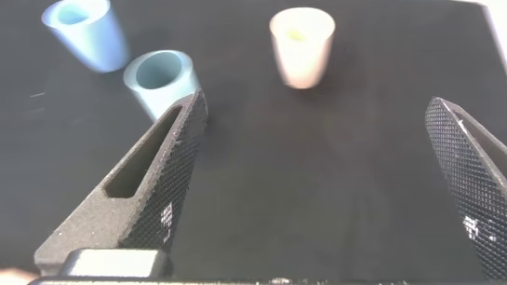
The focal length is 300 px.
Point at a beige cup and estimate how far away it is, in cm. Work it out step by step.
Location: (300, 25)
Edges: (302, 7), (302, 88)
Apparent size = 88 − 7 = 81 px
True size ≈ 11.8 cm
Distance = focal length × true size ÷ apparent size = 300 × 11.8 ÷ 81 = 43.7 cm
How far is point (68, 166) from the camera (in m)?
0.409
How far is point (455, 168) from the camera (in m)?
0.110
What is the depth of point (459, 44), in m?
0.547
